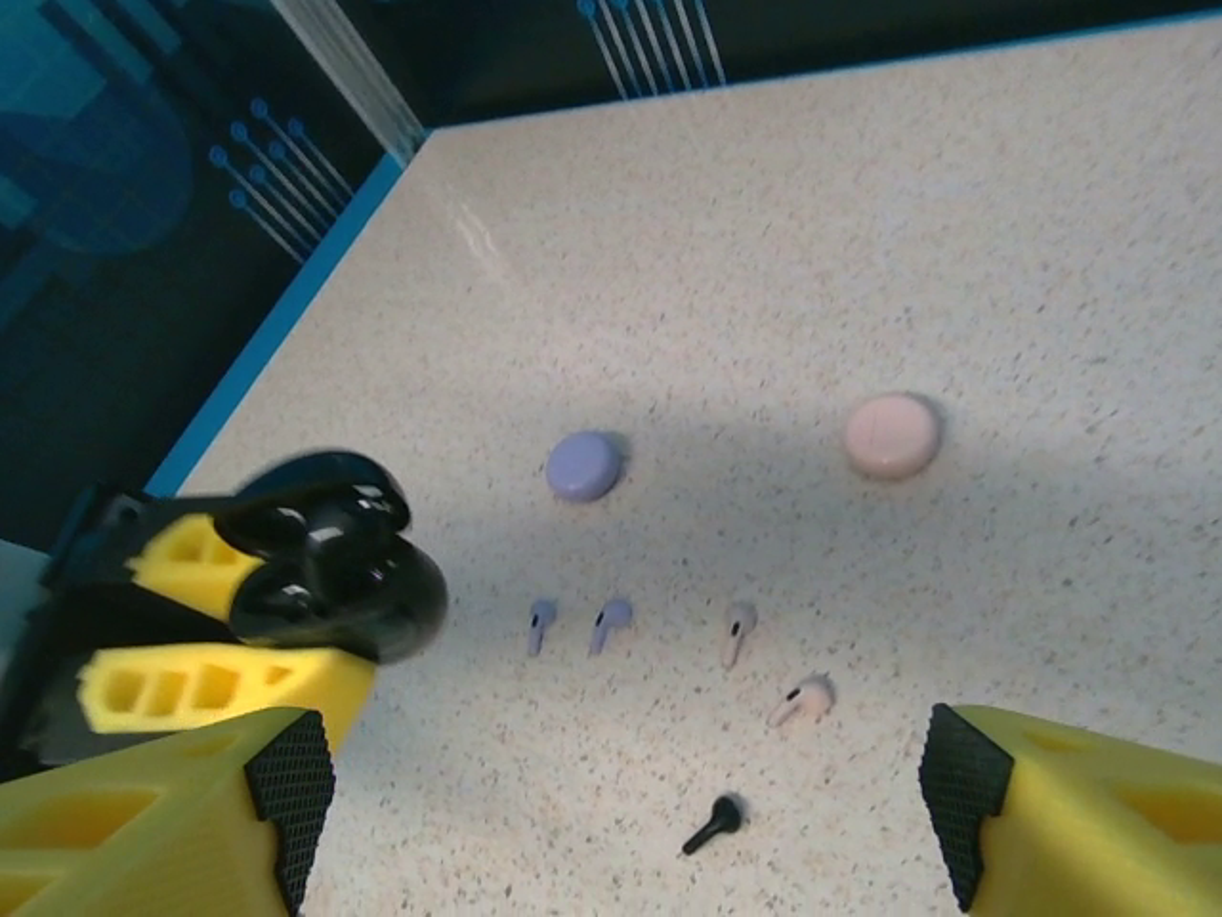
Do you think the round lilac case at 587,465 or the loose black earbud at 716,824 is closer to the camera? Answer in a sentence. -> Between the round lilac case at 587,465 and the loose black earbud at 716,824, the one that comes first in depth is the loose black earbud.
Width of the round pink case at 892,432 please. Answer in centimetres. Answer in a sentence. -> A grasp on the round pink case at 892,432 requires a jaw opening of about 5 cm.
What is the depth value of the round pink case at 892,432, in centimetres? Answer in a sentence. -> The camera sees the round pink case at 892,432 at a depth of 40 cm.
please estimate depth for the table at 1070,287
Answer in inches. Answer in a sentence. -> The table at 1070,287 sits 16 in from the camera.
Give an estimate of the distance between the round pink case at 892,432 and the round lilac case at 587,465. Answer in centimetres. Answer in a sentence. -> Going straight from the round pink case at 892,432 to the round lilac case at 587,465 covers 18 cm.
